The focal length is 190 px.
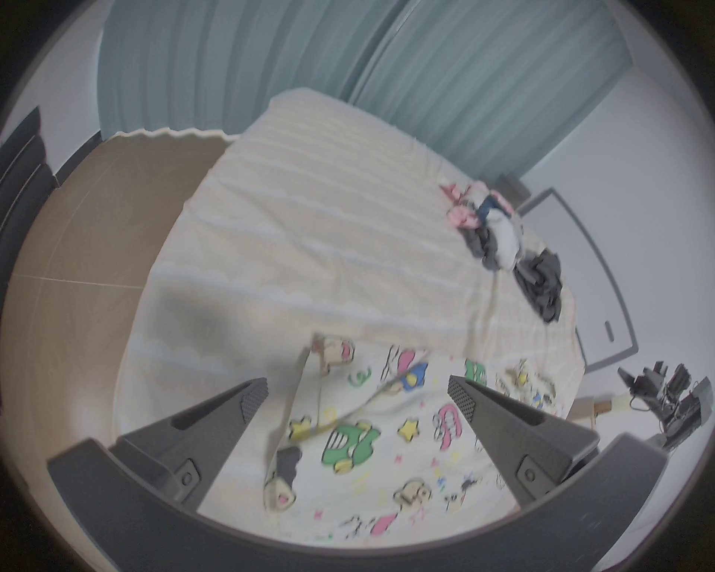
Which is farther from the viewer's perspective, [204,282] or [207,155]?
[207,155]

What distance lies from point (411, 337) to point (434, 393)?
7.3 cm

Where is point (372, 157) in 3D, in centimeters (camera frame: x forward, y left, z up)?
(45.7, -4.2, 34.2)

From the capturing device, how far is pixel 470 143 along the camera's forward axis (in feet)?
3.68

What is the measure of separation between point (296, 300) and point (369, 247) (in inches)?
5.42

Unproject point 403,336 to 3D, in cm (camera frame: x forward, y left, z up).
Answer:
(23.0, -5.7, -6.2)

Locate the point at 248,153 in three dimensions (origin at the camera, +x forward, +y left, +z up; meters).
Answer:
(0.271, 0.190, 0.234)

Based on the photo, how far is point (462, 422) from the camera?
6.94 inches

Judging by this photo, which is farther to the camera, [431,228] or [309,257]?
[431,228]

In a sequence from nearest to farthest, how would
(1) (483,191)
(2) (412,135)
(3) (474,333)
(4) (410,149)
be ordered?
(3) (474,333)
(1) (483,191)
(4) (410,149)
(2) (412,135)

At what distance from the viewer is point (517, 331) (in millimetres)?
382

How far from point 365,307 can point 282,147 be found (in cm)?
34.9

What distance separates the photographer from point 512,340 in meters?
0.35

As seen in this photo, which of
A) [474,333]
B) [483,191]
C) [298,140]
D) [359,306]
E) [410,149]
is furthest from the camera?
[410,149]

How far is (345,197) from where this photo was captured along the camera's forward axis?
31.4 centimetres

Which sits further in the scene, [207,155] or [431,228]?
[207,155]

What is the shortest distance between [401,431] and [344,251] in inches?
8.40

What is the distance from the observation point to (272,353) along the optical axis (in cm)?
15.8

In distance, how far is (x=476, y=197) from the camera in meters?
0.51

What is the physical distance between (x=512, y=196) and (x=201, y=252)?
2.24 metres

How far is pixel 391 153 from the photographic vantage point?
545 millimetres

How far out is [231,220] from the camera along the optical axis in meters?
0.20
